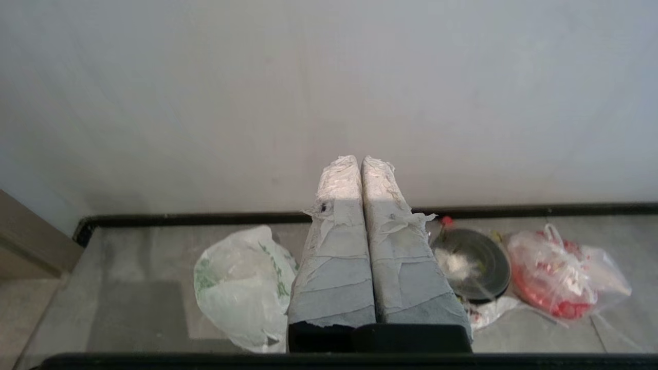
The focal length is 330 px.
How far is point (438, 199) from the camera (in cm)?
81.1
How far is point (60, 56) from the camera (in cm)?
51.7
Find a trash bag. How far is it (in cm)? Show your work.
Pixel: (245, 269)
Edge pixels: (234, 344), (252, 228)
Span in the image = √((252 - 234)² + (344 - 228)²) = 117 px
Actual span ≈ 22.8 cm
Distance = focal length · actual span / span in the image = 330 · 22.8 / 117 = 64.3 cm
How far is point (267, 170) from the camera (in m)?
0.729
